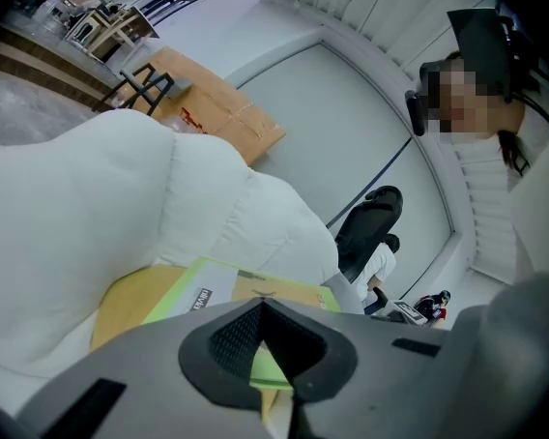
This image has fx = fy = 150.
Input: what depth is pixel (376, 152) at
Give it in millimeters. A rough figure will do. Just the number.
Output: 1370
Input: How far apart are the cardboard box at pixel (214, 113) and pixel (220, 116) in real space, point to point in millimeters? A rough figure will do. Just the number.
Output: 69
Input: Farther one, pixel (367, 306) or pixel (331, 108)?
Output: pixel (331, 108)
